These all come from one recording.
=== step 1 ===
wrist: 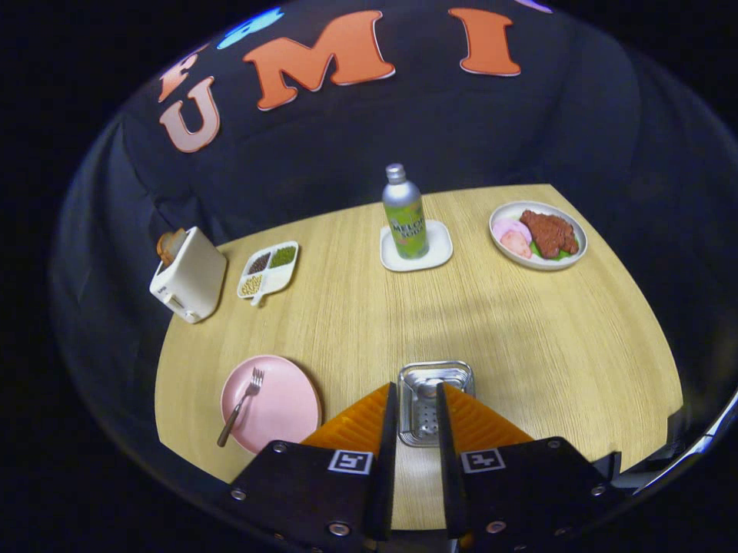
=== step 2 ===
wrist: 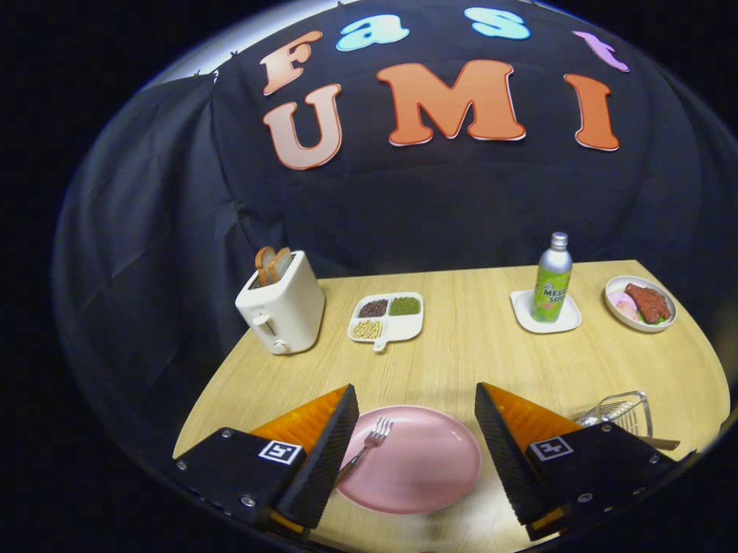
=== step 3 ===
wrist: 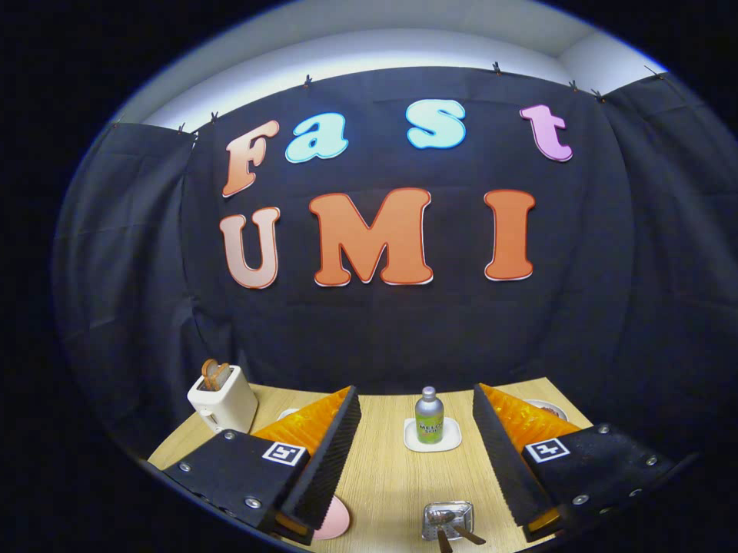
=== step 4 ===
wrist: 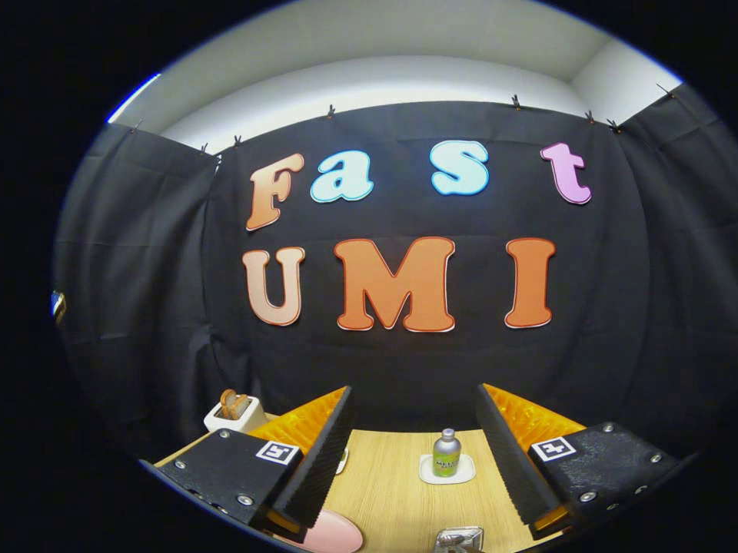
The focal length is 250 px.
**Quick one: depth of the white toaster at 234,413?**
Approximately 48.9 centimetres.

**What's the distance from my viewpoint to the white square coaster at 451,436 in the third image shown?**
Approximately 45.1 centimetres.

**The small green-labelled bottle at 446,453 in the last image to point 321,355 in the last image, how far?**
Approximately 54.6 centimetres.

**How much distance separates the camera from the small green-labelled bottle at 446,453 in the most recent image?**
Approximately 37.0 centimetres.

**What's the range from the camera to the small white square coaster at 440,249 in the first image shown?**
Approximately 45.5 centimetres.

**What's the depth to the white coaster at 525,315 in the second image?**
Approximately 43.4 centimetres.

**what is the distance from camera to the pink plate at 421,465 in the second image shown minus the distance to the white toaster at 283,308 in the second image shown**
Approximately -22.6 centimetres.

